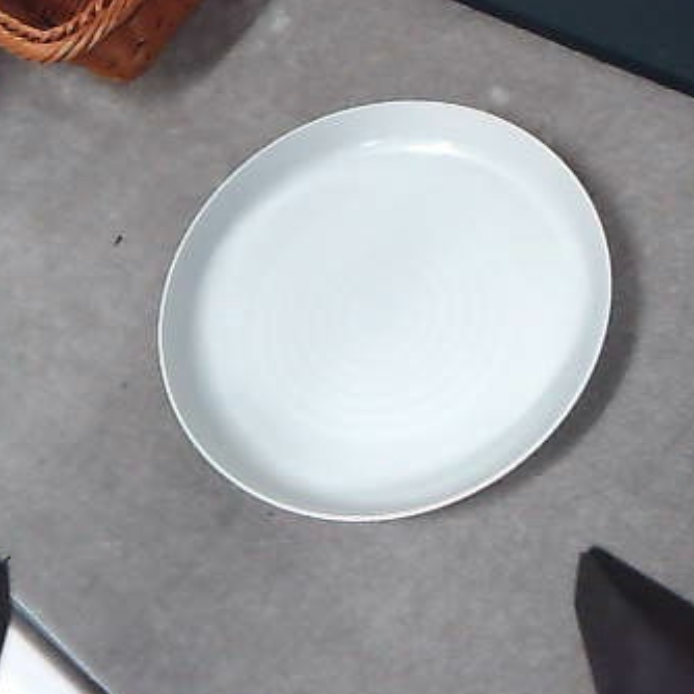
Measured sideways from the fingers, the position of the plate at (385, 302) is 3.8 cm to the right.
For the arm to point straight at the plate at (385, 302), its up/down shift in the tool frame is 4.8 cm down.
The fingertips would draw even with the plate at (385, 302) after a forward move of 26.8 cm.
